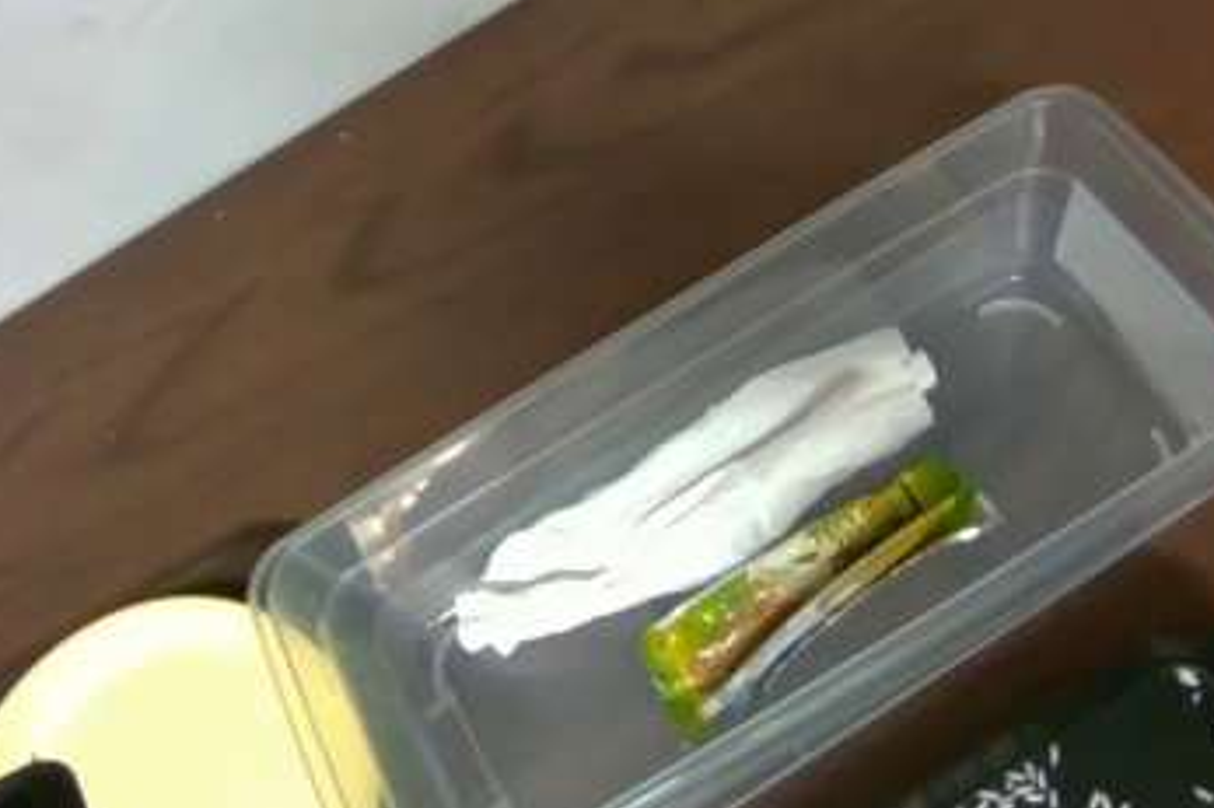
Query: Measure the width of the white tissue from the image. Reply in plain English.
Result: About 5.5 cm, judging by the image.
